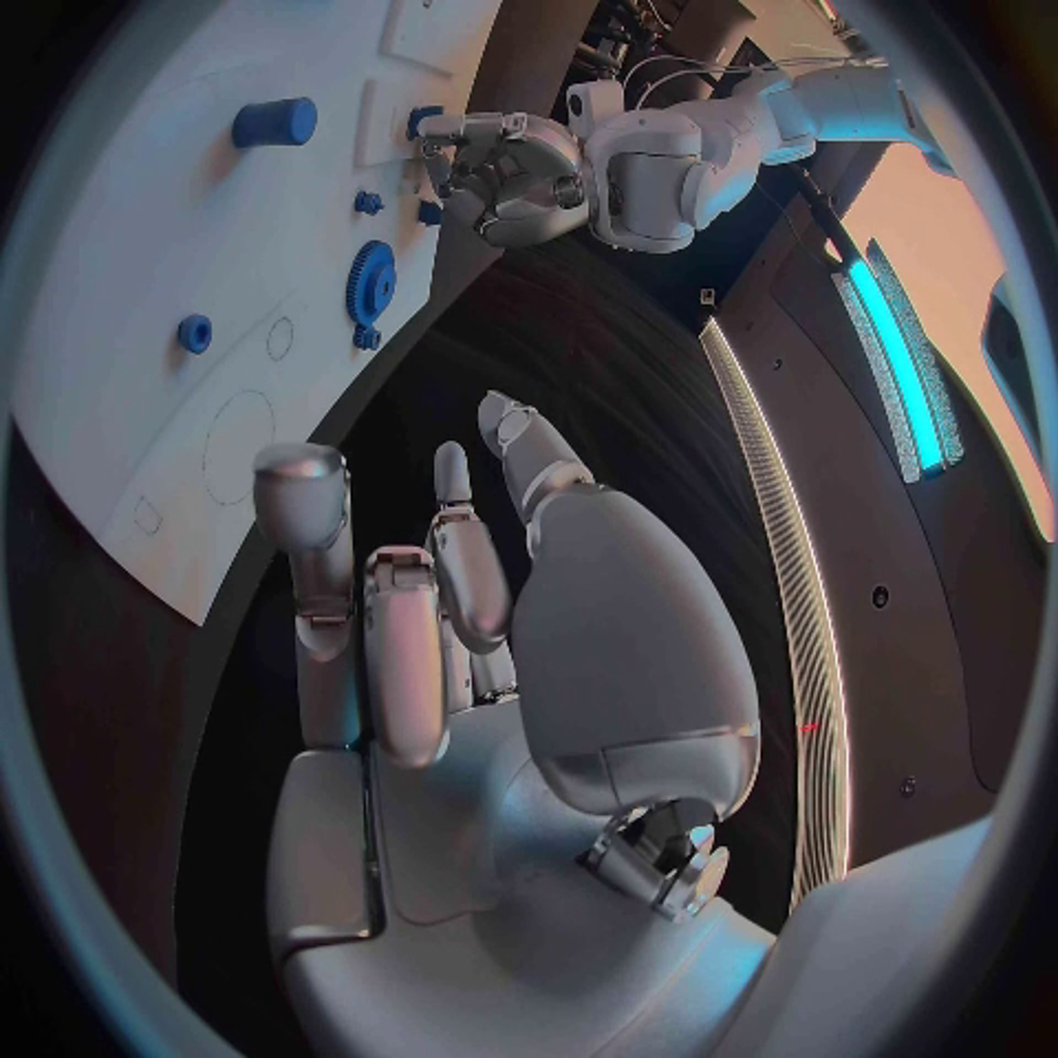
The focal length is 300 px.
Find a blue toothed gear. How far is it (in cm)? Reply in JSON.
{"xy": [373, 276], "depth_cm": 19.0}
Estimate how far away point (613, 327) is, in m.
1.503
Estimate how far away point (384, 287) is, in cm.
20.6
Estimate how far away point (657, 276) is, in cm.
225.7
